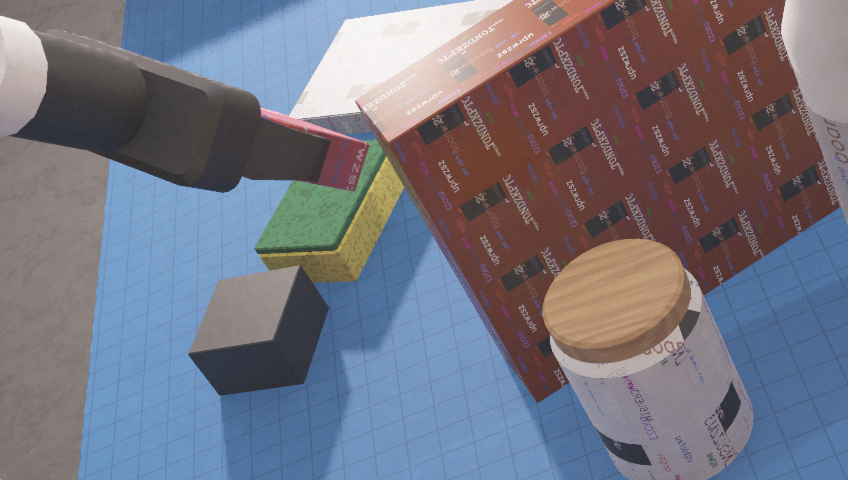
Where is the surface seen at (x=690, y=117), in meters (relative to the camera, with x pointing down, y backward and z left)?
(-0.065, -0.822, -0.142)

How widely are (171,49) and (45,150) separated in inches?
71.71

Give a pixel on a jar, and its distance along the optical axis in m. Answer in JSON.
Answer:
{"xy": [648, 362], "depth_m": 0.733}

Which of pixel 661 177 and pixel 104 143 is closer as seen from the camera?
pixel 104 143

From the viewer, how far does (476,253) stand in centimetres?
81.5

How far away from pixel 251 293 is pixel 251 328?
0.113 ft

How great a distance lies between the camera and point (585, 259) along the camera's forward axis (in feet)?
2.546

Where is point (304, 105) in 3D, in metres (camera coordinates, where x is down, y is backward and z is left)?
(-0.104, -1.193, 0.093)

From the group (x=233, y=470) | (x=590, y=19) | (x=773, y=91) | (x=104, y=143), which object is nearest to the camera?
(x=104, y=143)

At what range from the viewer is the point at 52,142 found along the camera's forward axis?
675 mm

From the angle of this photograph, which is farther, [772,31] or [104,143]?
[772,31]

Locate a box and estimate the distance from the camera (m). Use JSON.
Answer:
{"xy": [259, 331], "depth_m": 0.970}

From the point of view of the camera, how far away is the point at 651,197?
0.839 m

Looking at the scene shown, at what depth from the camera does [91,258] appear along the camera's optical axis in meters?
2.766

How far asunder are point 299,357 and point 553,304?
0.267 m

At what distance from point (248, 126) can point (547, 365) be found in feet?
0.824

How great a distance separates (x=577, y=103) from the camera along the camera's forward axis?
0.791 metres

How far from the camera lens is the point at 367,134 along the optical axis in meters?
1.162

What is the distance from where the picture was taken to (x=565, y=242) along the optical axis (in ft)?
2.732
